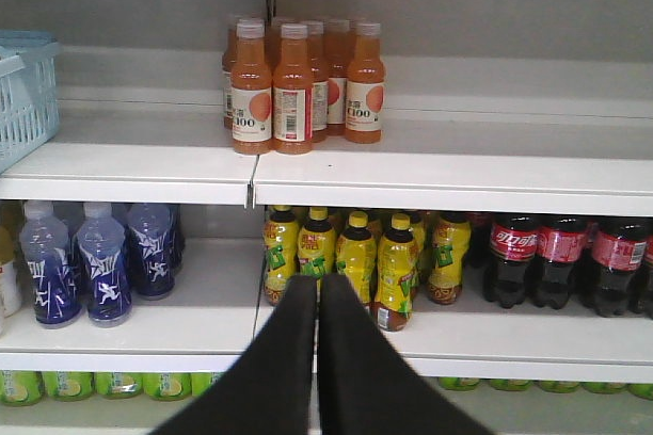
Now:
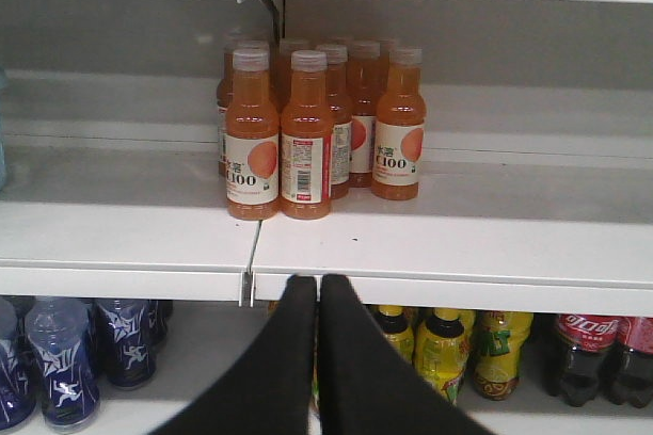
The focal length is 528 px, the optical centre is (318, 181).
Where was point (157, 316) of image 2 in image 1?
[174, 245]
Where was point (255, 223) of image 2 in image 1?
[254, 156]
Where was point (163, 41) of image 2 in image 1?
[178, 21]
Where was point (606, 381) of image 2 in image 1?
[530, 287]
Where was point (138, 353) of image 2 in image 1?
[161, 269]
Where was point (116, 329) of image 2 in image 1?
[145, 248]
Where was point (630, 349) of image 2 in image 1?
[548, 260]
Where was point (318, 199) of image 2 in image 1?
[302, 138]
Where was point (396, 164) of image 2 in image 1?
[362, 114]
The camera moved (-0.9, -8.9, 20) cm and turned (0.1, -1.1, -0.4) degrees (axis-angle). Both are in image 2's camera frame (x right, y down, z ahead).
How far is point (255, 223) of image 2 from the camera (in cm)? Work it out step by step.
Same point in image 1: (254, 156)
Lens distortion: small
Without the rotation = (254, 156) rotated by (-0.1, 1.1, 0.4) degrees = (264, 157)
Parallax in y = 157 - 223 = -66 px
Pixels from centre = 157 - 181 = -24 px
Depth = (focal length × move down - pixels from centre × move ahead) / parallax = (528 × (-8.9) - (-24) × 20) / (-66) = (-4699.2 - (-480)) / (-66) = -4219.2 / (-66) = 63.9 cm
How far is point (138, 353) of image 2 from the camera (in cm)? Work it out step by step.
Same point in image 1: (161, 269)
Lens distortion: small
Without the rotation = (161, 269) rotated by (-0.1, 1.1, 0.4) degrees = (171, 268)
Parallax in y = 268 - 353 = -85 px
Pixels from centre = 268 - 181 = 87 px
Depth = (focal length × move down - pixels from centre × move ahead) / parallax = (528 × (-8.9) - 87 × 20) / (-85) = (-4699.2 - 1740) / (-85) = -6439.2 / (-85) = 75.8 cm
